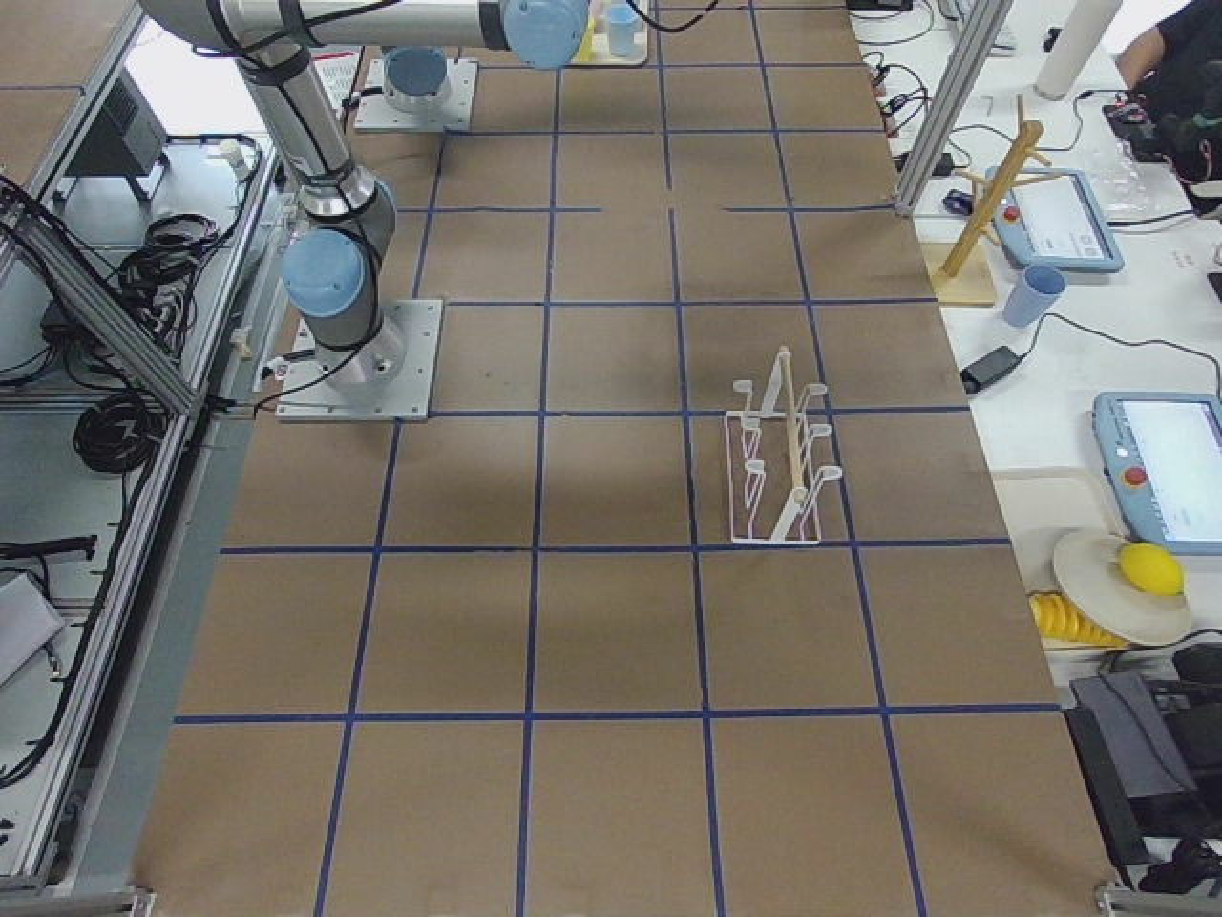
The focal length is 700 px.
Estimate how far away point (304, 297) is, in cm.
102.6
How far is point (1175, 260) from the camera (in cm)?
144.6
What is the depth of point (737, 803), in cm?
88.9
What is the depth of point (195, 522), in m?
1.969
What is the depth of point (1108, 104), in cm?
169.8
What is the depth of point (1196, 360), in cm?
132.1
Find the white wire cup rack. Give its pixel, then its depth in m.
(776, 478), 1.115 m
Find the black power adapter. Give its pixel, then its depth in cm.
(1003, 360), 130.4 cm
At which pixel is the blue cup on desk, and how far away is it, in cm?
(1039, 285), 130.8 cm
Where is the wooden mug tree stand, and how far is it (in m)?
(961, 270), 1.407 m
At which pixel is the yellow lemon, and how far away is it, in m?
(1150, 566), 1.042 m
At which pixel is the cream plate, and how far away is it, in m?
(1089, 570), 1.088 m
